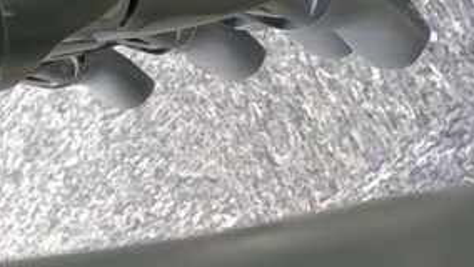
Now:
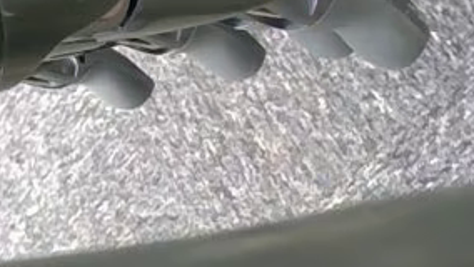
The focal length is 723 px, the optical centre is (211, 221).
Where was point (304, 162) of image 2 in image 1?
[352, 134]
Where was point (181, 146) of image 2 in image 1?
[226, 107]
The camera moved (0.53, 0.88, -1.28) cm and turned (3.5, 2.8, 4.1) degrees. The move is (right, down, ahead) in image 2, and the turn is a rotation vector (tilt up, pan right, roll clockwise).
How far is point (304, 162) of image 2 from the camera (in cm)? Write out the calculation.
Same point in image 1: (352, 134)
Lens distortion: small
Corrected for the turn = (352, 134) rotated by (-3.5, -2.8, -4.1) degrees = (310, 171)
Shift in y = 171 - 162 = 9 px, too small to triangulate
Depth ≈ 77.3 cm
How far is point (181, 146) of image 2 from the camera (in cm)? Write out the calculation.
Same point in image 1: (226, 107)
Lens distortion: small
Corrected for the turn = (226, 107) rotated by (-3.5, -2.8, -4.1) degrees = (184, 152)
Shift in y = 152 - 146 = 6 px, too small to triangulate
Depth ≈ 91.3 cm
